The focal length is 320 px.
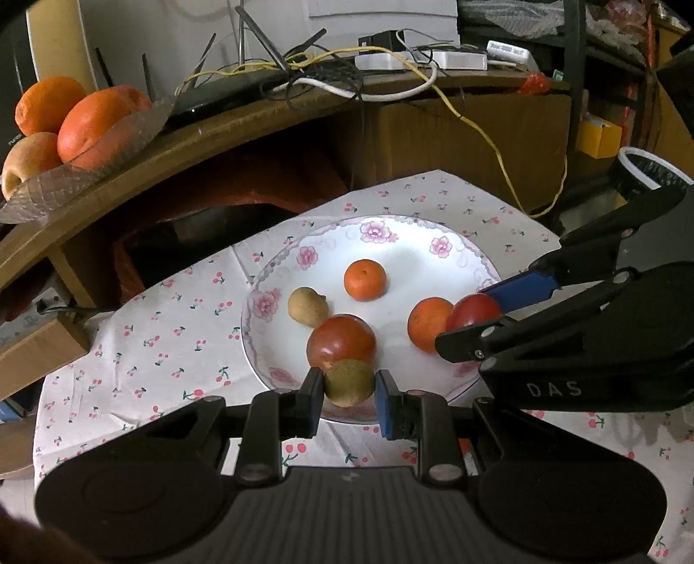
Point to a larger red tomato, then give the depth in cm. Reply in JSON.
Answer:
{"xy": [341, 341], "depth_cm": 18.1}

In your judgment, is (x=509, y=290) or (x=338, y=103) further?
(x=338, y=103)

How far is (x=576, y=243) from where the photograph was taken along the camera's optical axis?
0.451ft

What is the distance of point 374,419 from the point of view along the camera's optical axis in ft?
0.529

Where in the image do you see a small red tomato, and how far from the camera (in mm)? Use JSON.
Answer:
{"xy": [473, 310], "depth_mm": 165}

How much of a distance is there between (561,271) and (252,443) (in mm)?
157

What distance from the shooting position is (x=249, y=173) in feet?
1.198

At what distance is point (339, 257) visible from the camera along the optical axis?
10.77 inches

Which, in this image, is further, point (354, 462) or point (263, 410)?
point (354, 462)

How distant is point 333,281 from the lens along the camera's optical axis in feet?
0.855

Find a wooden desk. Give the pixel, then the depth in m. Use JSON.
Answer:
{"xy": [217, 126], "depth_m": 0.253}

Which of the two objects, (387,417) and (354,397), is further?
(354,397)

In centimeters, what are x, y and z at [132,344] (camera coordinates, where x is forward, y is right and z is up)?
(25.8, -20.8, -4.2)

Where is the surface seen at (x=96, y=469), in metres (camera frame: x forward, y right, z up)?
(0.048, -0.057, -0.038)

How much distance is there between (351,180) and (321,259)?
11.20 inches

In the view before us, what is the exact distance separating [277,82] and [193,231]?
22.8 cm

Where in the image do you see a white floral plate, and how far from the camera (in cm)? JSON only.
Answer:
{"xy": [391, 243], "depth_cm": 27.0}

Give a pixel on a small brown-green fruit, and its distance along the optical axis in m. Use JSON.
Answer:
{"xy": [349, 384], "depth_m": 0.145}

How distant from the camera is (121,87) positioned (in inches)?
8.96

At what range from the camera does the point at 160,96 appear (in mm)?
467

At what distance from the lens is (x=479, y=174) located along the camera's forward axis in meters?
0.435

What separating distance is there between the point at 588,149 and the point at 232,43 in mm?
1021
